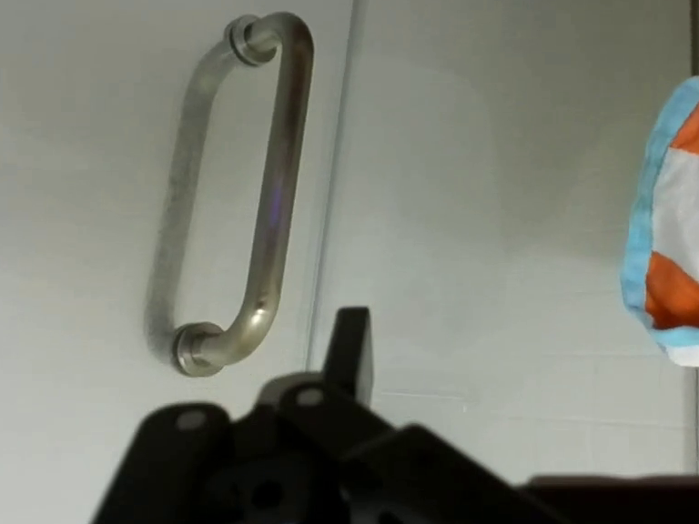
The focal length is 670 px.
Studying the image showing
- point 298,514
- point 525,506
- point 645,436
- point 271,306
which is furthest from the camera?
point 645,436

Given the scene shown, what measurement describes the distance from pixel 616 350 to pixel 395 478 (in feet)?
2.945

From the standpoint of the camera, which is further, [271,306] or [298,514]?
[271,306]

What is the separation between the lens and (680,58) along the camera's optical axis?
3.352 feet

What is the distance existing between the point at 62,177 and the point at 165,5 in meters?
0.128

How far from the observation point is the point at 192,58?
46.0 cm

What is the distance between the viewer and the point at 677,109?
1.687 ft

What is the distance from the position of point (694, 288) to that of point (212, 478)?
0.481 m

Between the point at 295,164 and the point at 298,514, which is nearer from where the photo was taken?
the point at 298,514

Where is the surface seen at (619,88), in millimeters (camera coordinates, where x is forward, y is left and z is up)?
(906, -380, 245)

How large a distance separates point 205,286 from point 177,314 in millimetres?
29

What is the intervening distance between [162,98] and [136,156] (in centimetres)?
4.2

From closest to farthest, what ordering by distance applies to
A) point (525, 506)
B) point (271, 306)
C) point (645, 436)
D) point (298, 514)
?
point (525, 506) < point (298, 514) < point (271, 306) < point (645, 436)

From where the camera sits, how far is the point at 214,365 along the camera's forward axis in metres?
0.387

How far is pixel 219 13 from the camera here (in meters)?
0.469

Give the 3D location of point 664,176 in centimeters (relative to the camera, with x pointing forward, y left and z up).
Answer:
(50.1, -24.8, 6.8)

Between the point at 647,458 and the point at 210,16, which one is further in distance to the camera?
the point at 647,458

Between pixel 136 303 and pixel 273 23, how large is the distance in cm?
19.7

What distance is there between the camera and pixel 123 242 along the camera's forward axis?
441 millimetres

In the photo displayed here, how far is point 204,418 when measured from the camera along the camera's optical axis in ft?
0.359

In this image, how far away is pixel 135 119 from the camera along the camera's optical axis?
44.0 cm

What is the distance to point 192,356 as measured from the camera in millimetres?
393

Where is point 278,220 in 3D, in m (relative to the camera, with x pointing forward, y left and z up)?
(0.379, 0.038, 0.023)
